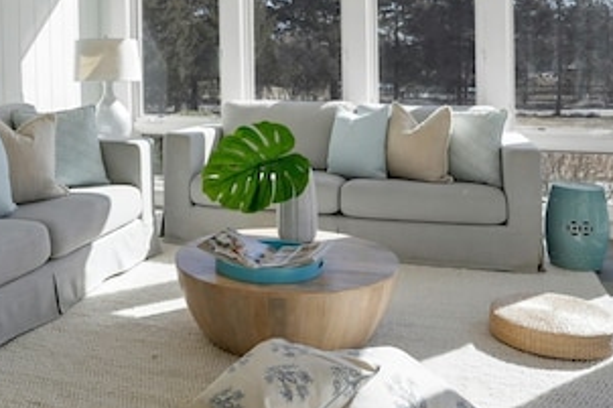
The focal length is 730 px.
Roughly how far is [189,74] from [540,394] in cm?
365

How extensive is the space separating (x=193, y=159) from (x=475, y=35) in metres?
2.03

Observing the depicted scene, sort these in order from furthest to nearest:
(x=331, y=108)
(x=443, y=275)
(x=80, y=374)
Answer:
(x=331, y=108) > (x=443, y=275) > (x=80, y=374)

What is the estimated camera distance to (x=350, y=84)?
4.97m

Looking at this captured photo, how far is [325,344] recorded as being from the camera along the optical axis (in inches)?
101

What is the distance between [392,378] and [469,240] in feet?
6.21

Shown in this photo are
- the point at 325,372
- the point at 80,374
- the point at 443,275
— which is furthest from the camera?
the point at 443,275

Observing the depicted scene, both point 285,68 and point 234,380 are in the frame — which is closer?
point 234,380

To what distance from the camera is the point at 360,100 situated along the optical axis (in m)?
4.95

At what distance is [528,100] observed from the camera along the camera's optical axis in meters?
4.82

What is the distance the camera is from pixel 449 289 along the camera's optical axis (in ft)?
11.7

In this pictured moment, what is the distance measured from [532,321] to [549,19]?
2618 millimetres

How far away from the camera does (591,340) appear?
2716 mm

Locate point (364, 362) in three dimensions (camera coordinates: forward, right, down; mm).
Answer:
(2195, 165, 460)

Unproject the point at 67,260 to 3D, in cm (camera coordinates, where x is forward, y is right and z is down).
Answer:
(318, -105, 25)

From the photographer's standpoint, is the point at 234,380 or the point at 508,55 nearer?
the point at 234,380

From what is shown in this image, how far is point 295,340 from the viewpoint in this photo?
99.1 inches

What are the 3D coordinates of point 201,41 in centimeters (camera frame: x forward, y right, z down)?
(527, -78, -120)

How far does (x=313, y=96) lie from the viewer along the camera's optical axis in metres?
5.11

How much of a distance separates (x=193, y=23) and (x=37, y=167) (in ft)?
7.56

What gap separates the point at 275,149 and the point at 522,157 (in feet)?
5.49

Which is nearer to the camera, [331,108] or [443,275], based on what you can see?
[443,275]

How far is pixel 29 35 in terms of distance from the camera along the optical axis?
443cm
